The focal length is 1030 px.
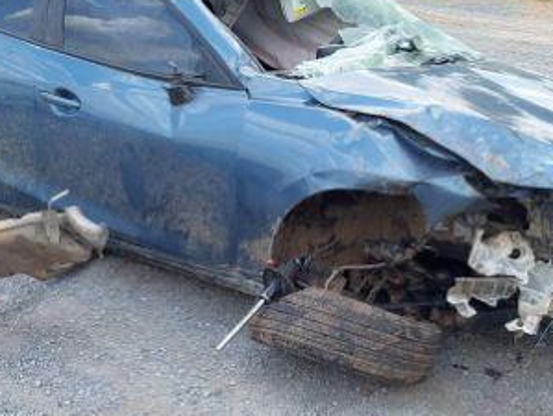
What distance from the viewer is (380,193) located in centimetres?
376

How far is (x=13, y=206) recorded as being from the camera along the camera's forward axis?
16.7 ft

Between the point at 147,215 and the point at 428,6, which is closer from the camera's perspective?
the point at 147,215

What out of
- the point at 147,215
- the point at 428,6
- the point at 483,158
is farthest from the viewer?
the point at 428,6

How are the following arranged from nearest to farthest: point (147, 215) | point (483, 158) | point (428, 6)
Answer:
point (483, 158) < point (147, 215) < point (428, 6)

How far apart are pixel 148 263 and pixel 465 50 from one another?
6.19 ft

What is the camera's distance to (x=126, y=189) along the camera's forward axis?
4.48 meters

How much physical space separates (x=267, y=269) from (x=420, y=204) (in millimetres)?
729

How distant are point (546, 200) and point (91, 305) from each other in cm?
216

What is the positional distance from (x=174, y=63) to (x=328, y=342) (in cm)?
141

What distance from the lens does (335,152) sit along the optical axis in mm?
3811

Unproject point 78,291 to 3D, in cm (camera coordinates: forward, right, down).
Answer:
(488, -93, 39)

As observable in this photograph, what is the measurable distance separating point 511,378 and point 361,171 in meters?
1.07

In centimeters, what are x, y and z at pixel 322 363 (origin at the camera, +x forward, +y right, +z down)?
(384, 17, 58)

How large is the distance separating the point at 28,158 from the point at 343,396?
1.95 metres

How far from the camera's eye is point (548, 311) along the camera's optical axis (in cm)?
368

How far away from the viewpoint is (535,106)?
163 inches

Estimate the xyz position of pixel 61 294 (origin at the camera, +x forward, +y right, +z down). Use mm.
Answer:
(4835, -998, 404)

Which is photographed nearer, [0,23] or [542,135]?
[542,135]

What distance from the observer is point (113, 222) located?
456 centimetres

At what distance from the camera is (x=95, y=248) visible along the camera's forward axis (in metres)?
4.32

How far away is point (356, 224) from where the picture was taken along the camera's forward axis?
4043mm

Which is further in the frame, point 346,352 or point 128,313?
point 128,313
